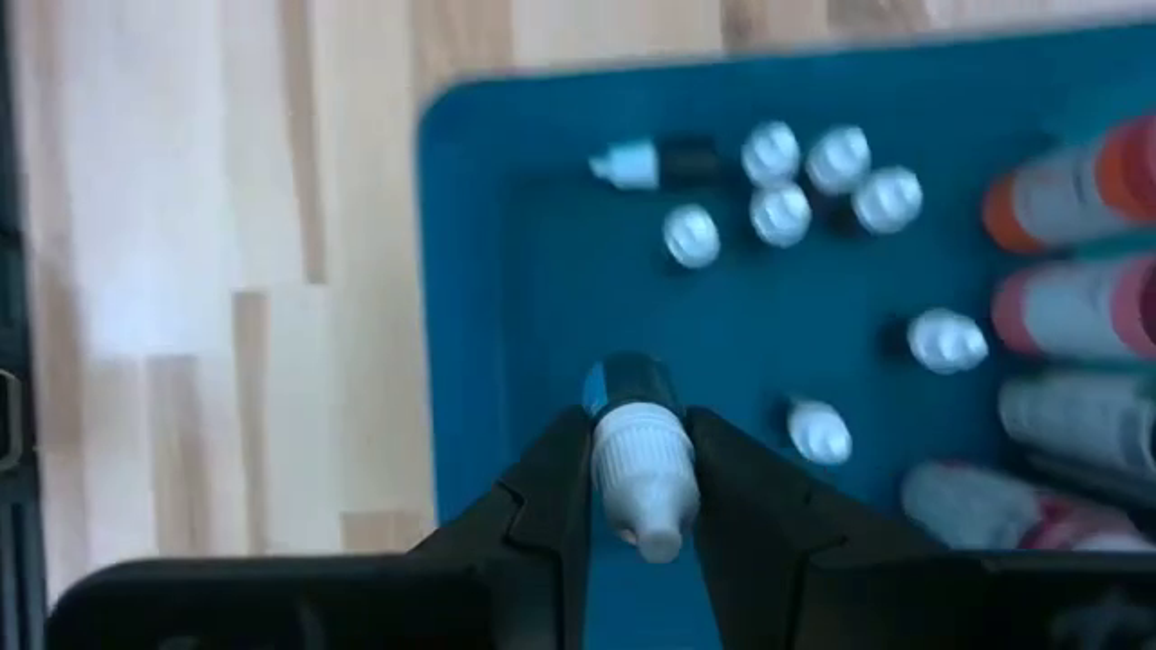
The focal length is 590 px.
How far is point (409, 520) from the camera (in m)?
0.256
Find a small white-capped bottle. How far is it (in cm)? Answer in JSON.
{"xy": [781, 206], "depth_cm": 20.2}
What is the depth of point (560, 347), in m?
0.251
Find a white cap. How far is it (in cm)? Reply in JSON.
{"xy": [889, 195], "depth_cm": 20.2}
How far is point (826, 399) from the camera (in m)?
0.243
